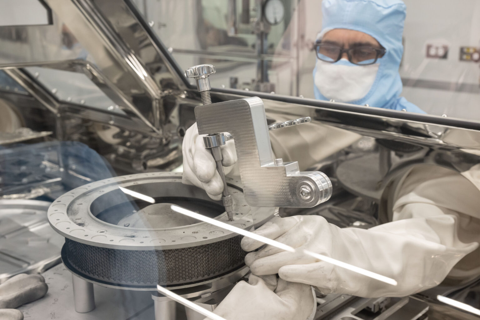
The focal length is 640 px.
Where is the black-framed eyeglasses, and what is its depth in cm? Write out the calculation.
Location: (352, 53)
Opposite edges: (315, 51), (382, 55)
Apparent span = sqrt((382 - 315)^2 + (55 - 51)^2) = 67 px
True span: about 15.3 cm
Distance = focal length * true span / apparent span = 640 * 15.3 / 67 = 146.1 cm
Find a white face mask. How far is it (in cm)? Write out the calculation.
Location: (344, 79)
Opposite edges: (314, 79), (374, 79)
Apparent span = 374 - 314 = 60 px
True span: about 13.2 cm
Distance = focal length * true span / apparent span = 640 * 13.2 / 60 = 140.8 cm
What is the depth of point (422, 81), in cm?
142.4
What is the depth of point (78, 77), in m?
1.532
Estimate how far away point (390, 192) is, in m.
1.219
